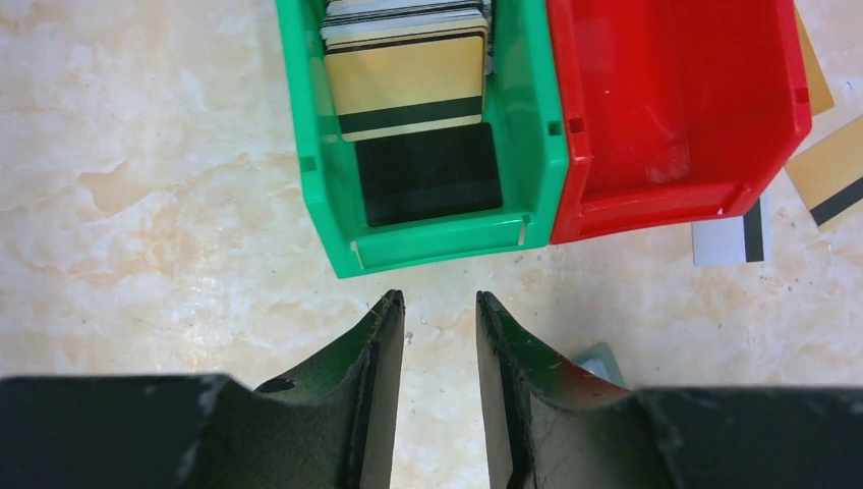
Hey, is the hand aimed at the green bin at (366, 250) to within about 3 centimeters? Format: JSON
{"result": false}
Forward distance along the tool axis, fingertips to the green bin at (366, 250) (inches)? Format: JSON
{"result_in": 2.6}
